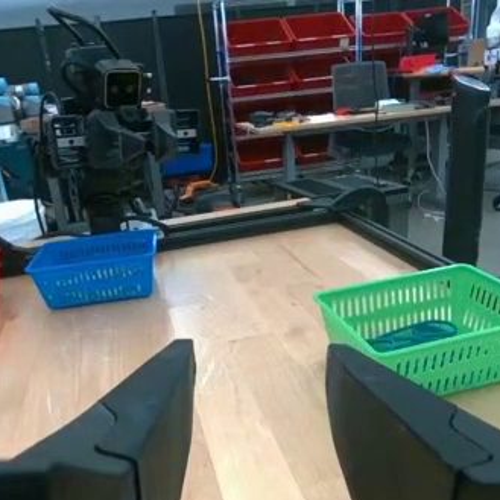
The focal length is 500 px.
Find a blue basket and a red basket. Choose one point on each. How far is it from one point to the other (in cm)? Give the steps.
Blue basket: at (88, 271), depth ≈ 56.8 cm
Red basket: at (322, 31), depth ≈ 392.3 cm
Gap in the image plane ≈ 218.5 cm
Depth gap = 392.3 - 56.8 = 335.5 cm
Straight-line distance = √(gap in the image plane² + depth gap²) = √(218.5² + 335.5²) = 400.4 cm
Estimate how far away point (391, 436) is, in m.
0.075
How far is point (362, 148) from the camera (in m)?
3.668
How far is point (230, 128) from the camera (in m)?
3.757
